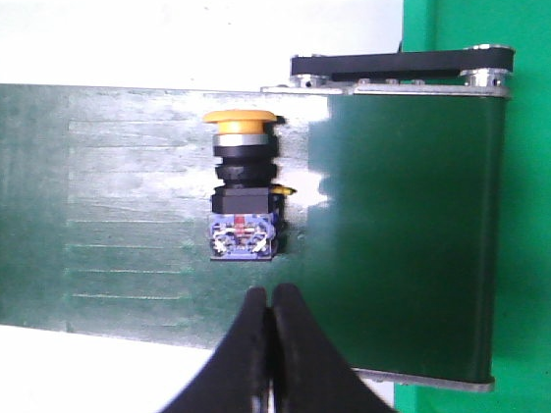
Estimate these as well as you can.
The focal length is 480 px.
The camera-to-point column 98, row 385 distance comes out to 362 millimeters.
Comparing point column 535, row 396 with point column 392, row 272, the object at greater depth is point column 535, row 396.
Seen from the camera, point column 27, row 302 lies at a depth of 287 millimeters.
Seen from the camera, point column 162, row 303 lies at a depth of 276 millimeters.
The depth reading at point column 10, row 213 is 285 millimeters.
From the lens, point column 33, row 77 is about 352 millimeters away.
